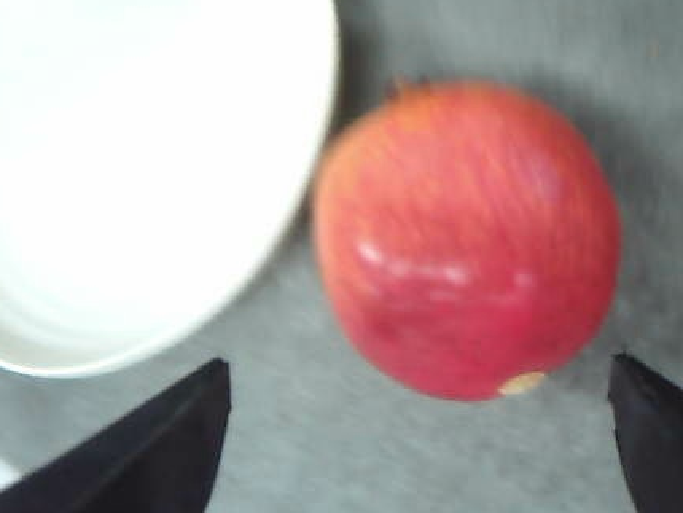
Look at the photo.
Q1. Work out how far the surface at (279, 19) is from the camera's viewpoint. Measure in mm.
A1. About 255mm.

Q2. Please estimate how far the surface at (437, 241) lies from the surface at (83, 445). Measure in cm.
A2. About 8.1cm.

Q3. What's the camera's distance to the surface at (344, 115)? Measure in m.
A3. About 0.246m.

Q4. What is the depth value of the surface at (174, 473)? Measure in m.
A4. About 0.106m.

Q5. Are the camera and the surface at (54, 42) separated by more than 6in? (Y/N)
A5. Y.

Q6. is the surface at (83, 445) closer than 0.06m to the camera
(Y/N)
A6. N.

